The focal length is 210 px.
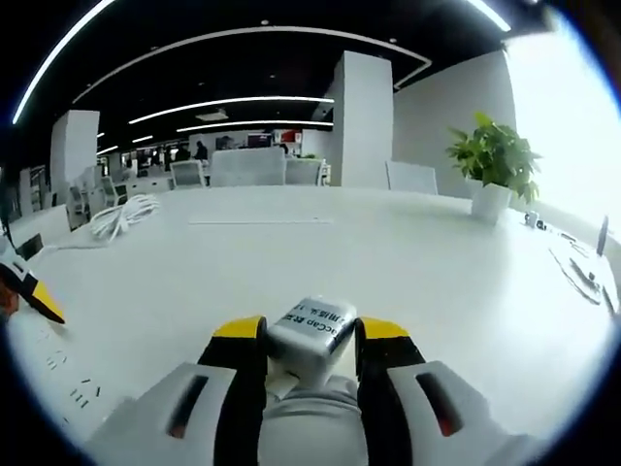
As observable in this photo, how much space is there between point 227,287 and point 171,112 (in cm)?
536.1

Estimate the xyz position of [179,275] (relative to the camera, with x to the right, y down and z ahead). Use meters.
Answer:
(-0.149, 0.050, 0.193)

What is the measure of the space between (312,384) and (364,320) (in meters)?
0.05

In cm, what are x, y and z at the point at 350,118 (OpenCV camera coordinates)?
(50.3, -141.5, 229.7)

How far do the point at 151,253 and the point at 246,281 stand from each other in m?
0.17

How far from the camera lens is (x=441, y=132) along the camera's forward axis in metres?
2.13

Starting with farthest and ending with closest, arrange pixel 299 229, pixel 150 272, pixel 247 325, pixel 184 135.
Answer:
pixel 184 135 → pixel 299 229 → pixel 150 272 → pixel 247 325

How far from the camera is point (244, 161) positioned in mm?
1130

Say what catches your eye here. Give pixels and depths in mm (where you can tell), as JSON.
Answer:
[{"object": "white charger", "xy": [312, 328], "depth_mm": 95}, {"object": "coiled cord", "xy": [121, 214]}]

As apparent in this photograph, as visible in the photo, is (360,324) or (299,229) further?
(299,229)

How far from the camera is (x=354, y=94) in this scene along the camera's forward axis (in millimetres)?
2164

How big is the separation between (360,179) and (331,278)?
8.392 feet

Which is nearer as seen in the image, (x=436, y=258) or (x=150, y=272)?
(x=150, y=272)

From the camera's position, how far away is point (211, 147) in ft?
14.31

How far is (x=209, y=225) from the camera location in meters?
0.36

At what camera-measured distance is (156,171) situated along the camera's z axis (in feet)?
9.85

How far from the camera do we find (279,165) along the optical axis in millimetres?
1153

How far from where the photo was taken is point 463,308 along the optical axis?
0.15 meters
